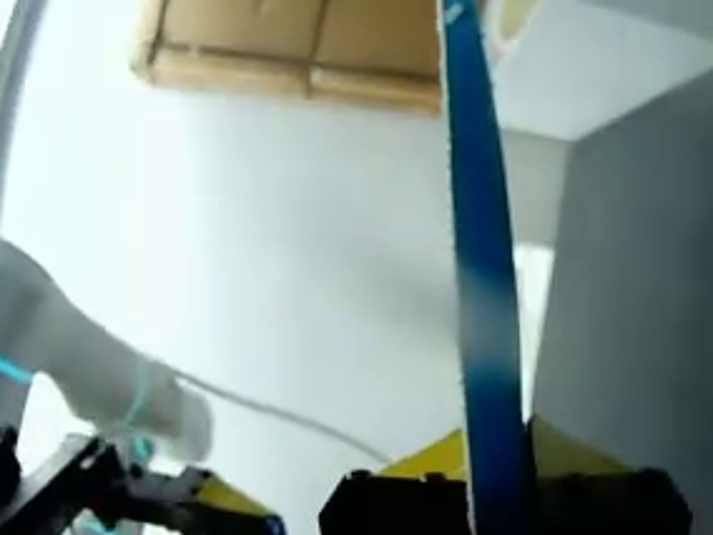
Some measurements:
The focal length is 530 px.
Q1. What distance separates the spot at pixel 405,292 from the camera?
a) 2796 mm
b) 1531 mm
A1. b

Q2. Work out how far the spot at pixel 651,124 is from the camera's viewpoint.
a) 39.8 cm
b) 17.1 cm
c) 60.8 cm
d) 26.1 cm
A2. a

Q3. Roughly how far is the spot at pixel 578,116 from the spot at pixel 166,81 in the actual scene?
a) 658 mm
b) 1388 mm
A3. b

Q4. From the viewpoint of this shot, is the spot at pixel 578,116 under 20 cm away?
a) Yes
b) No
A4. b

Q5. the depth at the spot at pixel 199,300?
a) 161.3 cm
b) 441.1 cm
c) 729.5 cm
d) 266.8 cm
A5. a

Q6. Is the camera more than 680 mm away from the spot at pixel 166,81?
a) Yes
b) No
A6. a

